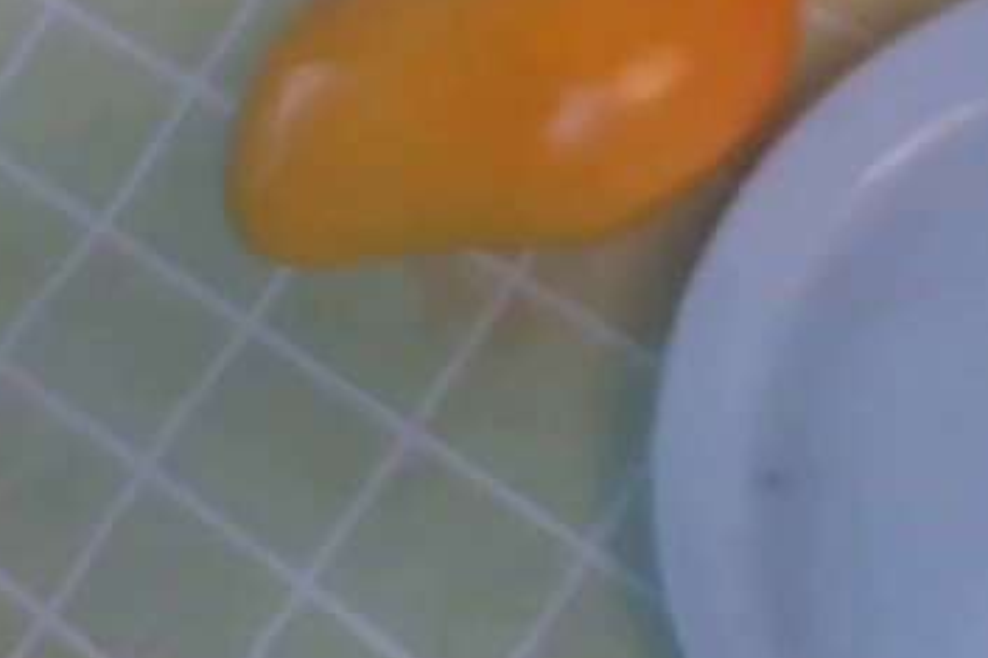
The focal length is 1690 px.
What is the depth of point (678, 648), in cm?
33.5
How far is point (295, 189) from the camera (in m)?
0.33
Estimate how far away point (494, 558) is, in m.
0.35
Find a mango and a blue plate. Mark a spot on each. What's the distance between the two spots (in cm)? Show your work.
Mango: pixel (516, 65), depth ≈ 31.8 cm
Blue plate: pixel (807, 648), depth ≈ 31.9 cm
Offset in the image plane ≈ 12.2 cm
Depth offset = 31.9 − 31.8 = 0.1 cm
Straight-line distance = √(offset in the image plane² + depth offset²) = √(12.2² + 0.1²) = 12.2 cm
